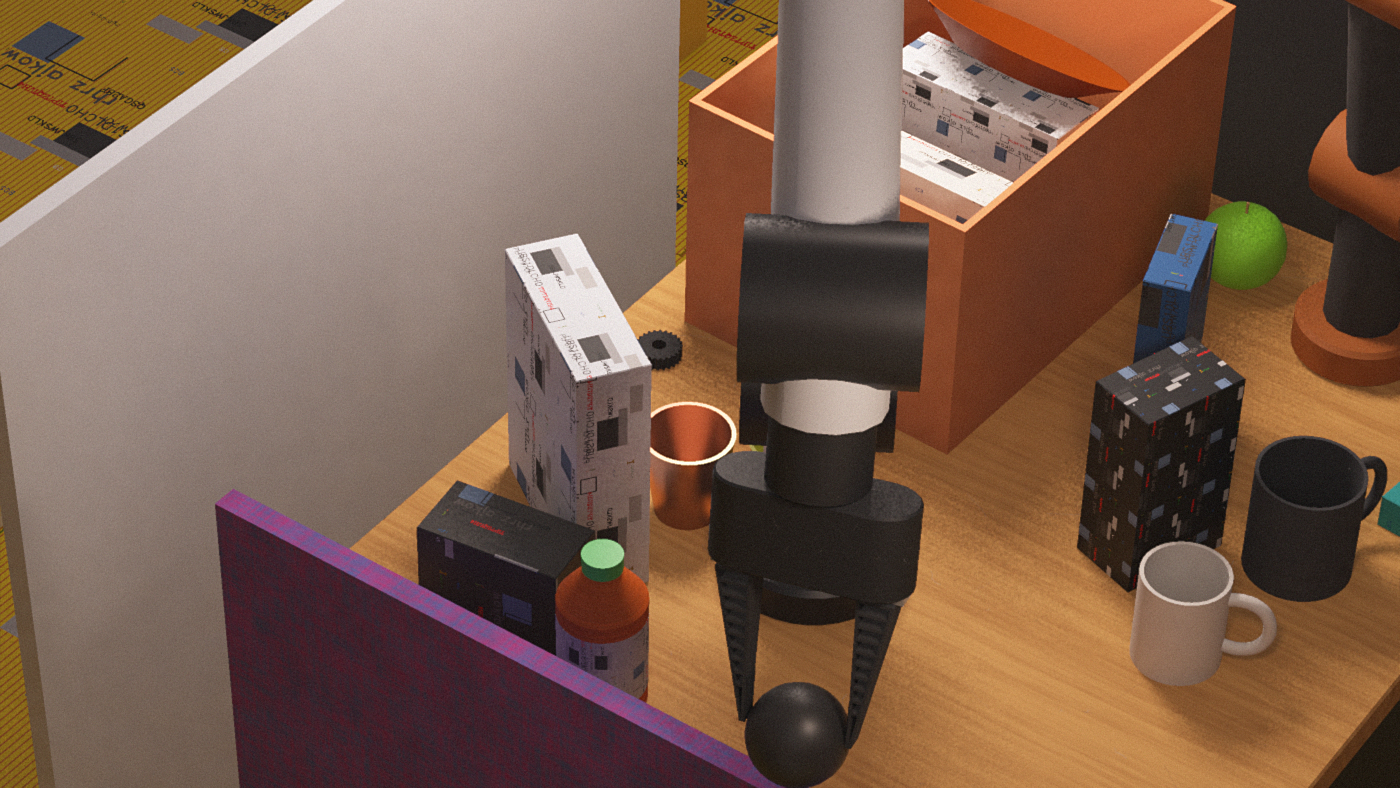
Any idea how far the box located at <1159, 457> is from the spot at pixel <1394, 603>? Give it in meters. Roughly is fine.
0.2 m.

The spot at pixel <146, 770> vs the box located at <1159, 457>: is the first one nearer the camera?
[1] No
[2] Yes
1

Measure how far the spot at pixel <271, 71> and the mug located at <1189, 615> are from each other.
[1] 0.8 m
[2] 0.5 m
1

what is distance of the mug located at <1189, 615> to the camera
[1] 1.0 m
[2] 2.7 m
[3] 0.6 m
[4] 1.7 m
2

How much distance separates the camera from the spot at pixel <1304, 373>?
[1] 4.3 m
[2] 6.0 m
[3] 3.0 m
3

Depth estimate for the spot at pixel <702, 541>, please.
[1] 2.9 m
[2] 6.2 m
1

